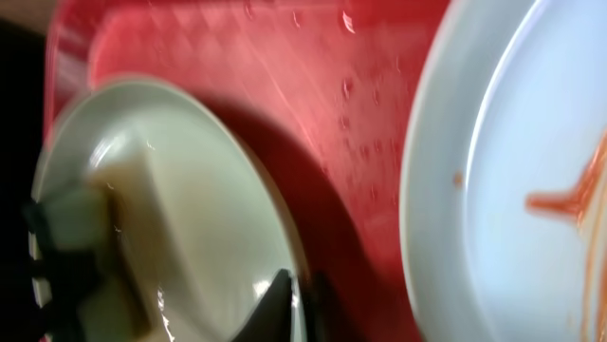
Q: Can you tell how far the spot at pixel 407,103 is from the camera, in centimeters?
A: It's about 9.5 centimetres away.
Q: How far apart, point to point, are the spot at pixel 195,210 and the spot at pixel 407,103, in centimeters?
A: They're about 9.4 centimetres apart.
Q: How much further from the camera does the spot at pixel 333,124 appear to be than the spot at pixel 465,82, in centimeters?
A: Just about 3.9 centimetres.
